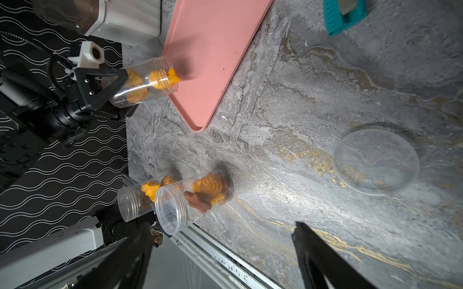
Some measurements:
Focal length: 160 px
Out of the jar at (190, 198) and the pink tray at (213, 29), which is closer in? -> Looks like the jar.
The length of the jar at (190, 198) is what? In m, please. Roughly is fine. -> Best guess, 0.14 metres.
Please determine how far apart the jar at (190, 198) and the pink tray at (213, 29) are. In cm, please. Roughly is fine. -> About 28 centimetres, straight-line.
